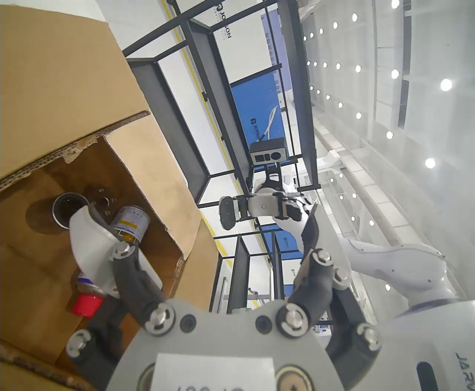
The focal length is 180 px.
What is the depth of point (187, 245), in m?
0.321
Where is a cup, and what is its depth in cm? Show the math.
Location: (68, 209)
Edge pixels: (55, 222), (78, 193)
Apparent span = √((78 − 55)² + (222 − 193)²) = 37 px
Real span ≈ 4.5 cm
Distance from the camera = focal length × real span / apparent span = 180 × 4.5 / 37 = 21.9 cm
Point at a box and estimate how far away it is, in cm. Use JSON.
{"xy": [55, 74], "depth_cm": 15.0}
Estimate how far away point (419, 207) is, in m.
3.935
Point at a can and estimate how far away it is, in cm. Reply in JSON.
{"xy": [130, 224], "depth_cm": 32.6}
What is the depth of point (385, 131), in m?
4.248
